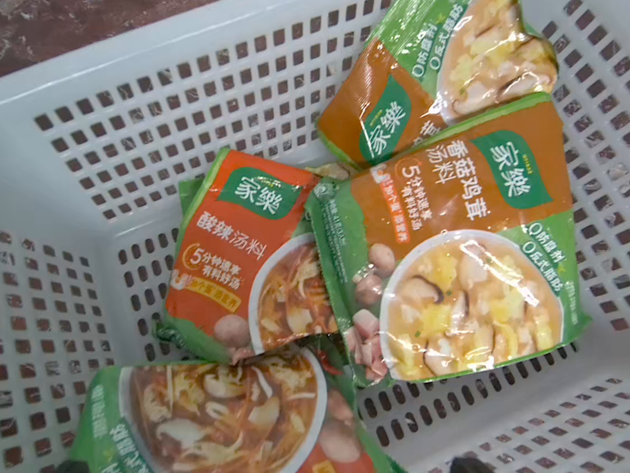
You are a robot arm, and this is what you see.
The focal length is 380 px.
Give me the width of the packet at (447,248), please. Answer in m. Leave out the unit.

0.139

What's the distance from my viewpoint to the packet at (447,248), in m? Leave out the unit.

0.209

